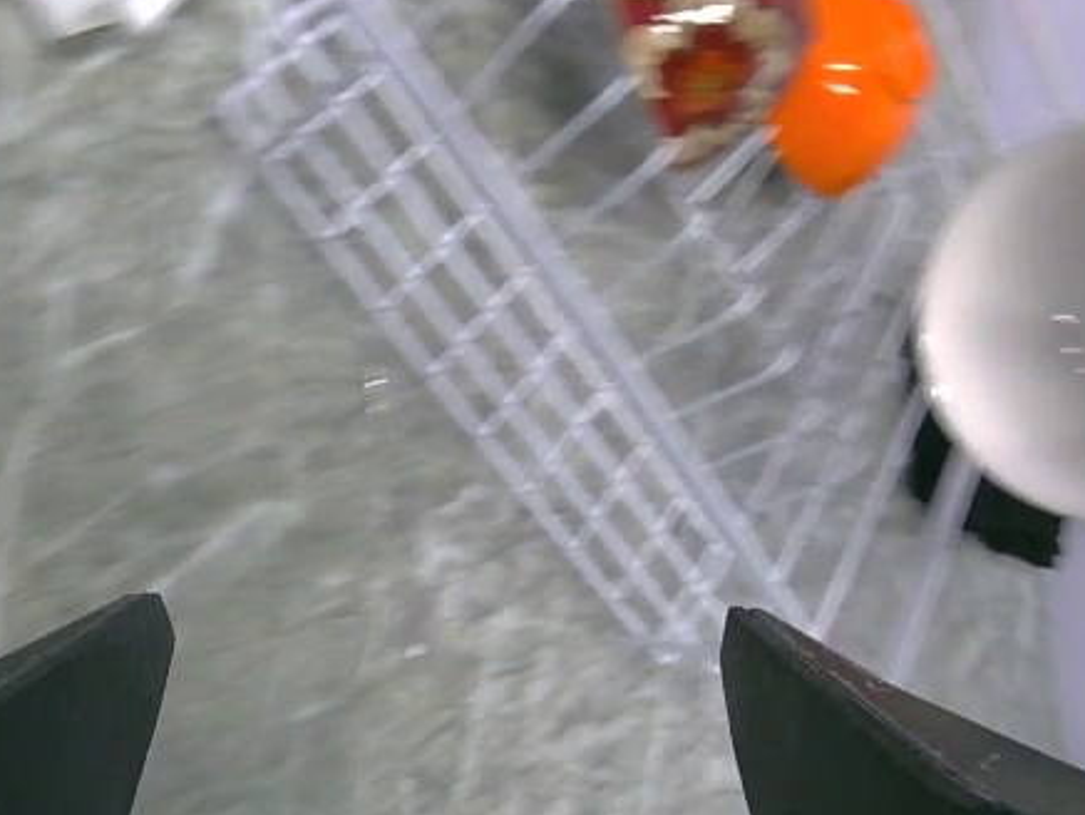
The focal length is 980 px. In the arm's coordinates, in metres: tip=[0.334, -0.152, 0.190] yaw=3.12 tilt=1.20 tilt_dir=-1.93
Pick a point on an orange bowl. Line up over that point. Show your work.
Orange bowl: at (862, 80)
Going straight down, the gripper lands at: (74, 652)
Error right in the image ≈ 0.320 m
Error up in the image ≈ 0.288 m
Image right, in the arm's axes = (cos(yaw), sin(yaw)) = (cos(3.12), sin(3.12)) = (-1.000, 0.022)
Image up, in the arm's axes = (-sin(yaw), cos(yaw)) = (-0.022, -1.000)
Move = error right × image right + error up × image up = 0.320 × (-1.000, 0.022) + 0.288 × (-0.022, -1.000) = (-0.326, -0.281) m
Target = tip + move = (0.334, -0.152) + (-0.326, -0.281) = (0.008, -0.433) m
Length of the move = √((-0.326)² + (-0.281)²) = 0.430 m
Lined up before the move (within 0.02 m)? 0.430 ≥ 0.02, so no
